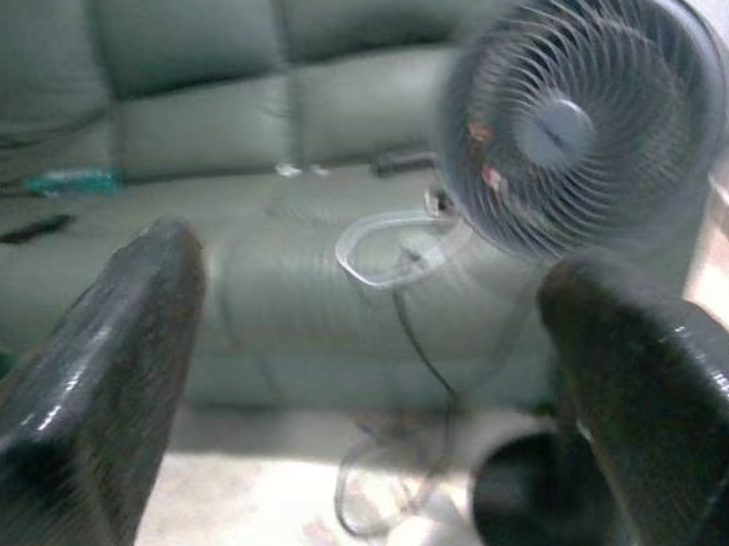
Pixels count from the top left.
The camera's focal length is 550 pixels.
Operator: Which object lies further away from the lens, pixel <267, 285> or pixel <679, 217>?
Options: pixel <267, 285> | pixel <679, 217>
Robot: pixel <267, 285>
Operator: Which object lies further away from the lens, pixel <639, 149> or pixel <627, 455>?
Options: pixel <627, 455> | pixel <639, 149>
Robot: pixel <639, 149>
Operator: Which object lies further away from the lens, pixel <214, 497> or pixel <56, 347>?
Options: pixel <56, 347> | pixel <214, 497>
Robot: pixel <214, 497>
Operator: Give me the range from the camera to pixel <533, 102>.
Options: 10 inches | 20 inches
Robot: 20 inches
